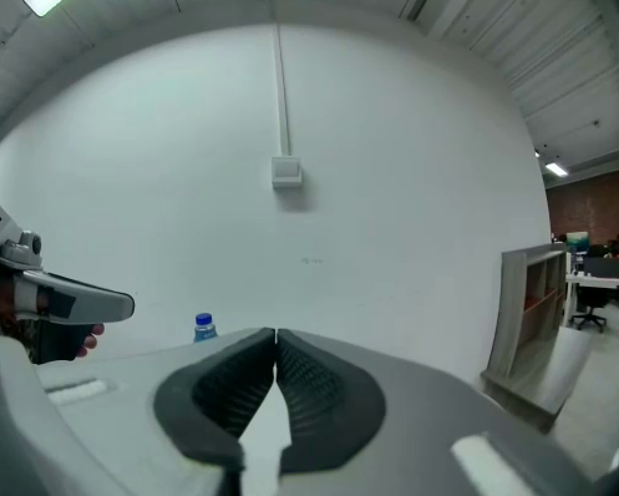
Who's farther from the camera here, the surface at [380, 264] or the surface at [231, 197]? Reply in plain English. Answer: The surface at [380, 264] is further away.
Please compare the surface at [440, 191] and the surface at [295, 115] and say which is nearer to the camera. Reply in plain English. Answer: That would be the surface at [295, 115].
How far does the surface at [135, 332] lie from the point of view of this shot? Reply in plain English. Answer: About 17.9 inches from the camera.
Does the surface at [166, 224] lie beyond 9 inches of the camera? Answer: Yes.
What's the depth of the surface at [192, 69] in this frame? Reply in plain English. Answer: It's 18.9 inches away.
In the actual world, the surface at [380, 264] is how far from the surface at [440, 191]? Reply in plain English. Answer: About 15.8 inches, straight-line.
